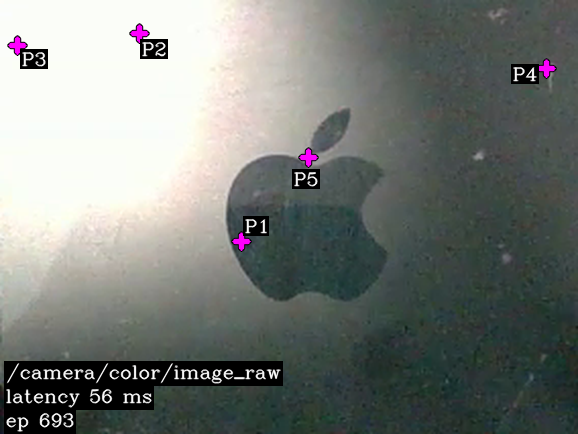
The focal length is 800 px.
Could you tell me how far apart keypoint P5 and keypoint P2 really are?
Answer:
22 mm.
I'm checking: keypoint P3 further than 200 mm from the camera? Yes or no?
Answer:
No.
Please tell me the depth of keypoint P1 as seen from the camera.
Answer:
87 mm.
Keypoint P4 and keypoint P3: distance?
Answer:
57 mm.
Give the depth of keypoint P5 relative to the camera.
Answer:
86 mm.
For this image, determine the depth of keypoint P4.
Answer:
85 mm.
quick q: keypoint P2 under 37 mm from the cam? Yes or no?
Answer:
No.
